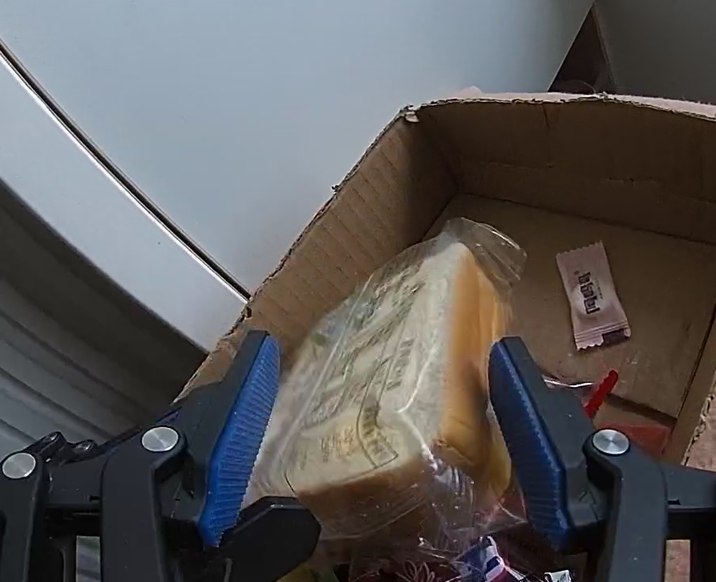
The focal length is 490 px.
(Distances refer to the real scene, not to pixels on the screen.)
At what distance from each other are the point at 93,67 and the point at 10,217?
0.159 meters

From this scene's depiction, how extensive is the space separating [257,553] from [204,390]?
0.036m

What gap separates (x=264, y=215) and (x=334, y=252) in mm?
75

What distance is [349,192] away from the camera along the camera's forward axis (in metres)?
0.223

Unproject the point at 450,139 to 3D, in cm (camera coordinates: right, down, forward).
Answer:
(4.6, -7.5, 23.4)

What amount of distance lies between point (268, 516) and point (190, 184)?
197 mm

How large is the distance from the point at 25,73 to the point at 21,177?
48mm

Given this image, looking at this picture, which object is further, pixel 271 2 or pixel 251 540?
pixel 271 2

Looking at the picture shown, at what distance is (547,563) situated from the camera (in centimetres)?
13.2

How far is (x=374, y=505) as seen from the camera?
0.108 meters

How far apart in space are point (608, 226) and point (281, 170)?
183 millimetres

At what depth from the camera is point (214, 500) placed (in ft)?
0.249

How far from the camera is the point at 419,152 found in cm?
24.1

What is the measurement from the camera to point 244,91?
251mm

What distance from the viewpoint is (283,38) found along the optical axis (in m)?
0.256

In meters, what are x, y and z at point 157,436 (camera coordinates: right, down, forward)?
(-0.036, 0.027, 0.082)

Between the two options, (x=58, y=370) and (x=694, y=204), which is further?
(x=58, y=370)

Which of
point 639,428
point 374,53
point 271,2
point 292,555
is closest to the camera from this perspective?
point 292,555

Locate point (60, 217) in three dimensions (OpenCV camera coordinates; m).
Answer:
(-0.136, -0.028, 0.194)

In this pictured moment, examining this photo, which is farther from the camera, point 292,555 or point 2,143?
point 2,143

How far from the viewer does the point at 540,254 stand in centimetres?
21.5

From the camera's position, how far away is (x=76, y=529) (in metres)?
0.070

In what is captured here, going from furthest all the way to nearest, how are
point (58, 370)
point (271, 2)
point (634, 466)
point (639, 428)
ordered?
point (58, 370)
point (271, 2)
point (639, 428)
point (634, 466)
